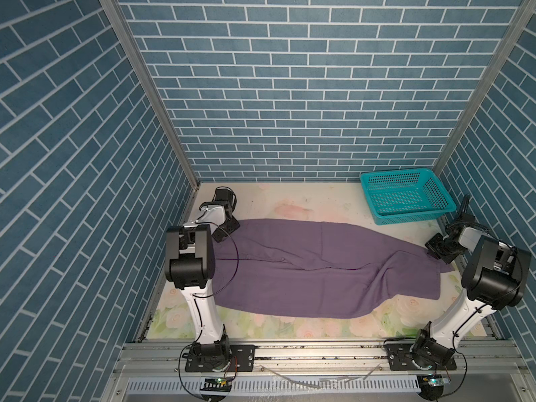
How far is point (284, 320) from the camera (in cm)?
82.5
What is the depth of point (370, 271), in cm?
91.8
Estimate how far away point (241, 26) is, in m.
0.757
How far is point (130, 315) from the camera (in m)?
0.805
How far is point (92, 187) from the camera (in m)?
0.655
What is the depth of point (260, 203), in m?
1.147
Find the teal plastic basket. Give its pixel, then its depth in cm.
(391, 196), 118.8 cm
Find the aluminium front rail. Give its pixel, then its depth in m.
(486, 358), 0.767 m
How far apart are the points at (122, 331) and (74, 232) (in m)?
0.363
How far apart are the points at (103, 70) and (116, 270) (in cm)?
57.7
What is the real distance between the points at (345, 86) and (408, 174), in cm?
51.7
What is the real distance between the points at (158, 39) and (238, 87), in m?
0.269
